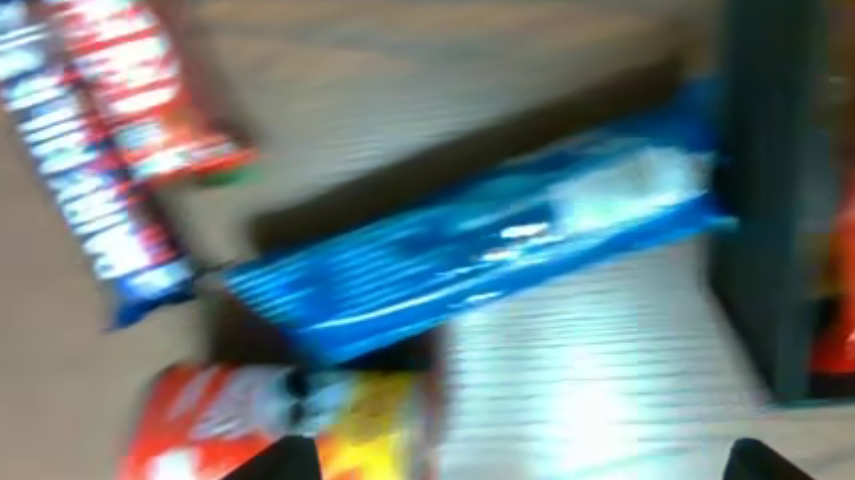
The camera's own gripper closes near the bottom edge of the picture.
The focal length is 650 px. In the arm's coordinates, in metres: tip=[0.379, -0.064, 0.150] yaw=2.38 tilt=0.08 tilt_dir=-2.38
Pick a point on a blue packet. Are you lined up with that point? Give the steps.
Blue packet: at (600, 198)
Where the gripper would land: (511, 207)
Error right in the image ≈ 0.028 m
Error up in the image ≈ 0.004 m
Image right, in the arm's axes = (cos(yaw), sin(yaw)) = (cos(2.38), sin(2.38)) = (-0.724, 0.690)
Image up, in the arm's axes = (-sin(yaw), cos(yaw)) = (-0.690, -0.724)
Move = error right × image right + error up × image up = 0.028 × (-0.724, 0.690) + 0.004 × (-0.690, -0.724) = (-0.023, 0.016) m
Target = tip + move = (0.379, -0.064) + (-0.023, 0.016) = (0.356, -0.048) m
Length of the move = √((-0.023)² + 0.016²) = 0.028 m
Lined up (within 0.02 m)? 0.028 ≥ 0.02, so no
